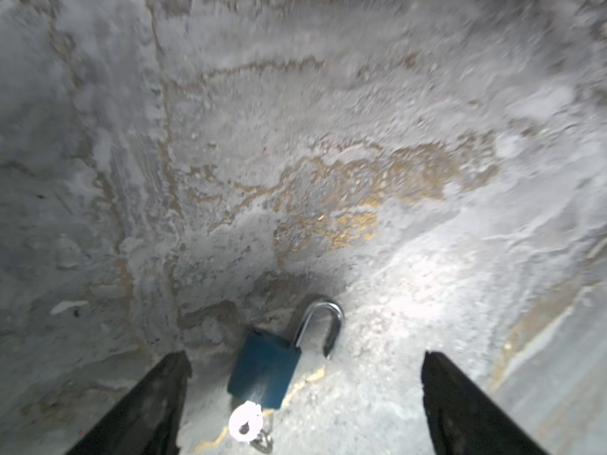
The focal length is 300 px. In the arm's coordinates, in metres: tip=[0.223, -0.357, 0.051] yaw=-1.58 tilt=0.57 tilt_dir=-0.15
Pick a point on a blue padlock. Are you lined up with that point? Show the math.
Blue padlock: pixel (261, 376)
Where the gripper would land: (295, 330)
Error right in the image ~ -0.015 m
Error up in the image ~ -0.013 m
Image right, in the arm's axes = (cos(yaw), sin(yaw)) = (cos(-1.58), sin(-1.58)) = (-0.009, -1.000)
Image up, in the arm's axes = (-sin(yaw), cos(yaw)) = (1.000, -0.009)
Move = error right * image right + error up * image up = -0.015 * (-0.009, -1.000) + (-0.013) * (1.000, -0.009) = (-0.013, 0.015) m
Target = tip + move = (0.223, -0.357) + (-0.013, 0.015) = (0.210, -0.342) m
Distance to move = sqrt((-0.013)**2 + 0.015**2) = 0.01985 m
Lined up (within 0.02 m)? 0.01985 < 0.02, so yes
